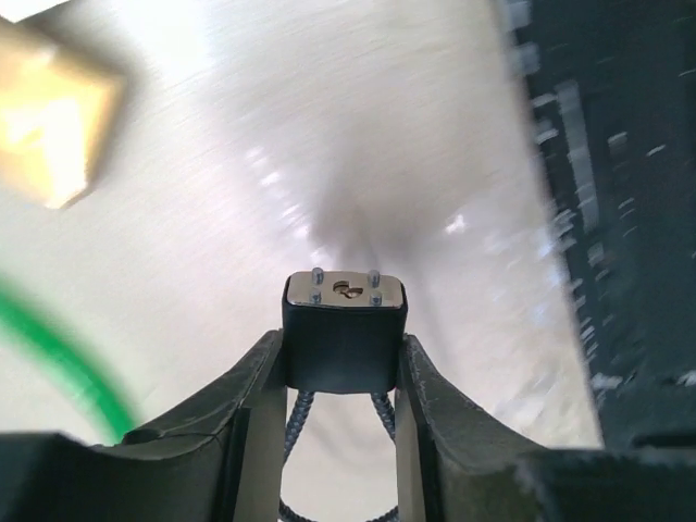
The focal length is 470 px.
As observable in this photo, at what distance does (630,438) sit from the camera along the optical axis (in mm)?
198

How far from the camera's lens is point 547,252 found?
156mm

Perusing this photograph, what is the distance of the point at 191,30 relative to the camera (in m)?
0.133

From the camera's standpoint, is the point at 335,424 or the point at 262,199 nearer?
the point at 262,199

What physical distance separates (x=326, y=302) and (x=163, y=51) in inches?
3.44

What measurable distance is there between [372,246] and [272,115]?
5.4 centimetres

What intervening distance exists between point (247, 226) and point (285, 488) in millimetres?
168

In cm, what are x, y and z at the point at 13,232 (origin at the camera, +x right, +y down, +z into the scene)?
(-12.7, -1.1, 18.2)

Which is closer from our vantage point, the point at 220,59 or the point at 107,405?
the point at 220,59

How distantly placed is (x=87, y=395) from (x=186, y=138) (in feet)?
0.460

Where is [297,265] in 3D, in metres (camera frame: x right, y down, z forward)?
(-0.018, 0.002, 0.173)

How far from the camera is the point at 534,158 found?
139mm

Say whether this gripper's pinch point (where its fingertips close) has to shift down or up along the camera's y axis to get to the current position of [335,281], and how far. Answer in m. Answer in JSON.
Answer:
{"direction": "up", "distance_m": 0.020}

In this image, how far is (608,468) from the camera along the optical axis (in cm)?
3.1

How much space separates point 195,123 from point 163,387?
0.437 feet

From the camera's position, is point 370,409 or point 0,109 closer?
point 0,109

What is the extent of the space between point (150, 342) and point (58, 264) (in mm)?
48

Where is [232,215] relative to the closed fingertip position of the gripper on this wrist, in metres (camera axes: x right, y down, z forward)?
(-0.039, -0.041, 0.017)

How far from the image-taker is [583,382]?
187 millimetres

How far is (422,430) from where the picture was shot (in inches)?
3.02

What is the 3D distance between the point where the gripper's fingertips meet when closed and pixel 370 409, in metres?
0.078

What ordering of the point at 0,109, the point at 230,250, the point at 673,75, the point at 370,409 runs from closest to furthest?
the point at 673,75 → the point at 0,109 → the point at 230,250 → the point at 370,409

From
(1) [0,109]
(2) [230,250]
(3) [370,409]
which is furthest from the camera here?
(3) [370,409]

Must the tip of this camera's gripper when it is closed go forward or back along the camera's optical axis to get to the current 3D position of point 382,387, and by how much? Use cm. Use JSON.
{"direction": "back", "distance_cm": 1.8}

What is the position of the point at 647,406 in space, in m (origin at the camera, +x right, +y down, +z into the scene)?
(0.124, 0.060, 0.186)

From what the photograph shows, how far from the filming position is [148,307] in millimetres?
195

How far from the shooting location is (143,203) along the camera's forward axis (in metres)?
0.167
